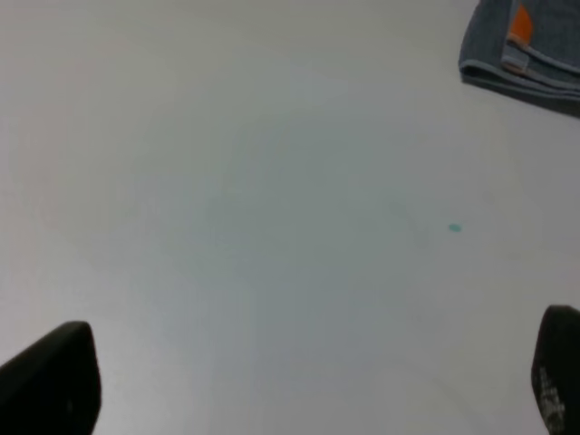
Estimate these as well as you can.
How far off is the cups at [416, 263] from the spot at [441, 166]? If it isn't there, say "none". none
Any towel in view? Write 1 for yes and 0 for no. 1
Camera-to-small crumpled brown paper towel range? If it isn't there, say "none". none
